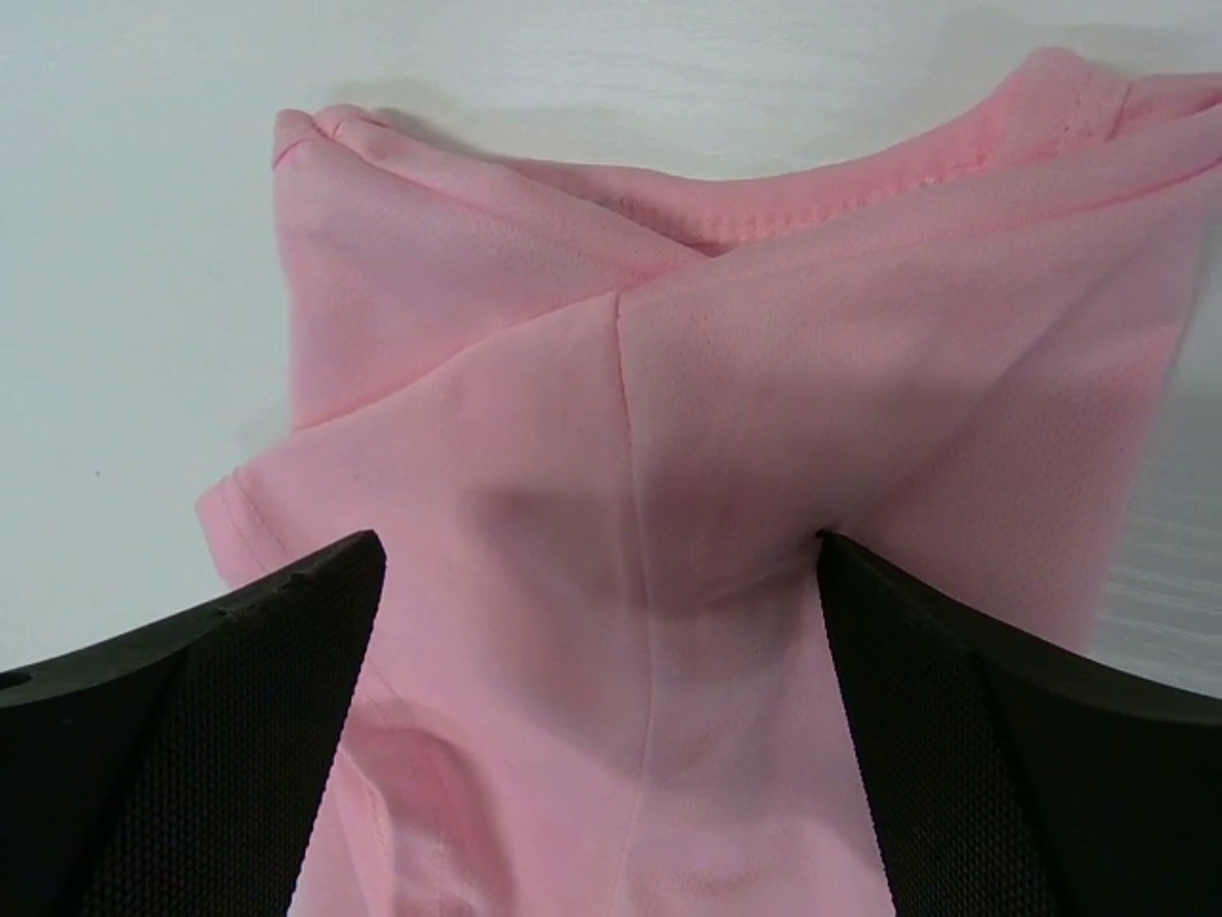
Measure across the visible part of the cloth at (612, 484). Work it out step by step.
True span ≈ 20.3 cm
Endpoints: (218, 484), (1129, 484)
Span in the image = 1129 - 218 = 911 px
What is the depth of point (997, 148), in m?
0.125
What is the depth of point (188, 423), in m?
0.212
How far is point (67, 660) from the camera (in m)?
0.085
